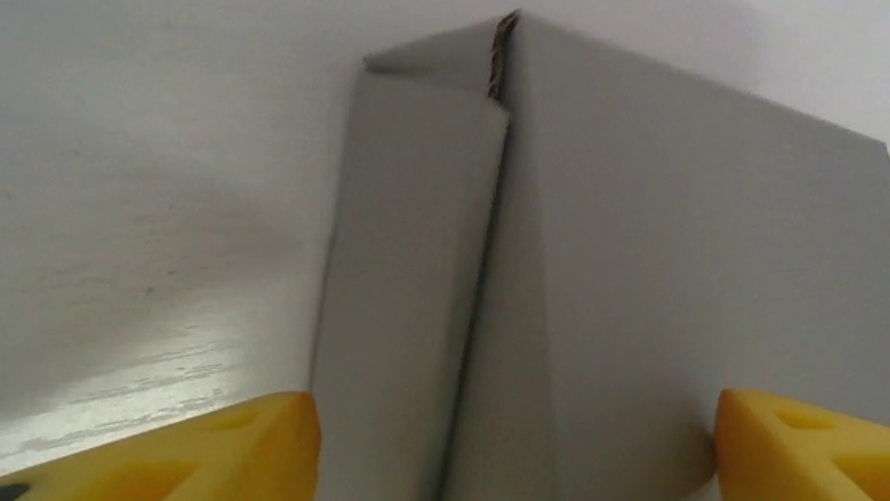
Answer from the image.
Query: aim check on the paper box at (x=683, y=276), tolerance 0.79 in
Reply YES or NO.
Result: NO
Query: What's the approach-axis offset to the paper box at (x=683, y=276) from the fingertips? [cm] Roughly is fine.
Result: 2 cm more.
